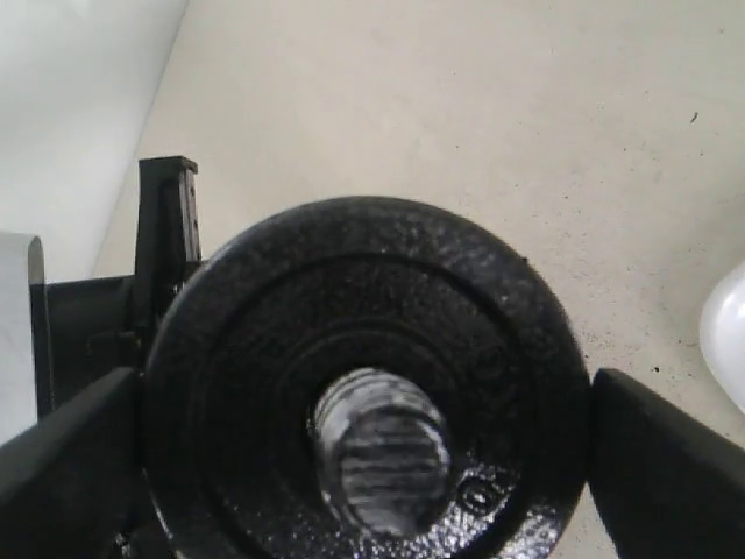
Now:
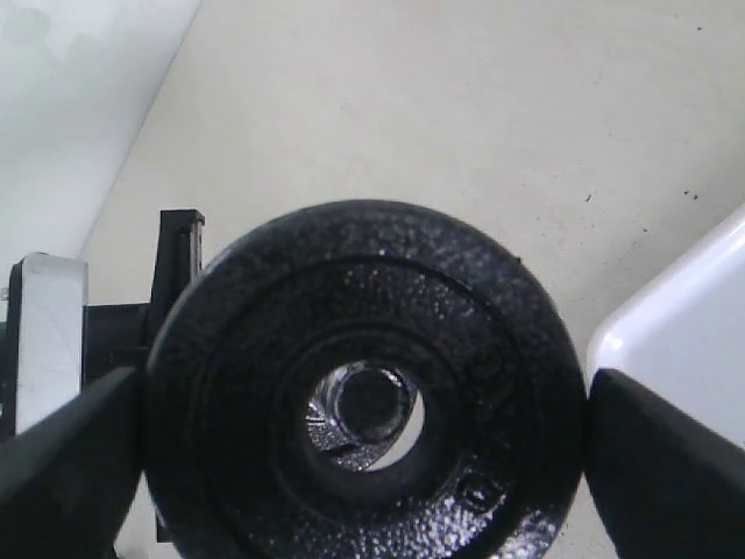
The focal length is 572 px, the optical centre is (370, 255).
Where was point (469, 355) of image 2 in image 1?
moved
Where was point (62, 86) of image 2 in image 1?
[67, 41]
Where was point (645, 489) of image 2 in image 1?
on the gripper
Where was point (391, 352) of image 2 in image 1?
moved
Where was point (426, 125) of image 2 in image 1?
[472, 44]
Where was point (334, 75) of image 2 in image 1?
out of view
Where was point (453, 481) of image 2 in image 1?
on the gripper
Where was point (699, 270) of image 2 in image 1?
out of view
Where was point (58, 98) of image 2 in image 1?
[65, 54]
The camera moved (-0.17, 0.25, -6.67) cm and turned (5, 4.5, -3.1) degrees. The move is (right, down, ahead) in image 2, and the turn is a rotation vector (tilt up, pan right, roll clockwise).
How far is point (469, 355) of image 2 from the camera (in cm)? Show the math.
Match in image 1: it moved, so can't triangulate
Depth ≈ 9.6 cm
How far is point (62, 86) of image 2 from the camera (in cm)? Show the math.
Match in image 1: (67, 41)
Lens distortion: small
Without the rotation = (67, 41) rotated by (-5, -4.5, 3.1) degrees = (28, 71)
Parallax in x = 28 - 62 = -34 px
Pixels from centre = 28 - 370 = -342 px
Depth = (focal length × move right - pixels from centre × move ahead) / parallax = (572 × (-0.17) - (-342) × (-6.67)) / (-34) = (-97.24 - 2281.14) / (-34) = -2378.38 / (-34) = 70.0 cm
